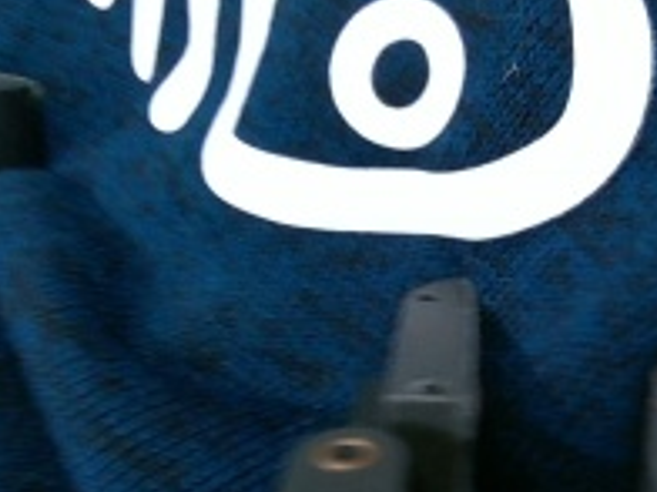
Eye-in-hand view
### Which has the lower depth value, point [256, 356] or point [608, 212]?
point [608, 212]

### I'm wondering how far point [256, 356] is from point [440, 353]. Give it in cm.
3.4 cm

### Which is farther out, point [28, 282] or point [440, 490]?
point [28, 282]

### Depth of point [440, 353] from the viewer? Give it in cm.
7.6 cm

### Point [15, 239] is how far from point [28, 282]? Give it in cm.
1.5 cm

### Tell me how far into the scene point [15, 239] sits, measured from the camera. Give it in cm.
13.6 cm

